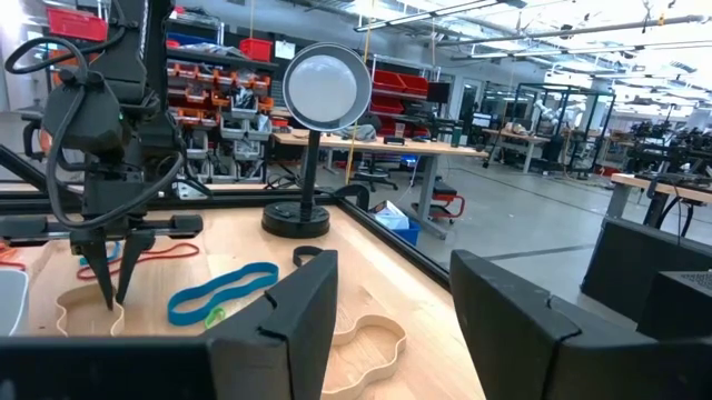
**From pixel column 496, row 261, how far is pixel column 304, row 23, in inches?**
160.6 in

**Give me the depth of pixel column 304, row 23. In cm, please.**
492.7 cm

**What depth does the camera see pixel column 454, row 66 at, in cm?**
535.4 cm

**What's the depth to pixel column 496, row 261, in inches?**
101.7 in

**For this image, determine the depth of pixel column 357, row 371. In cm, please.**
33.9 cm

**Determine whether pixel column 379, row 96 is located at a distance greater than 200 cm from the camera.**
yep

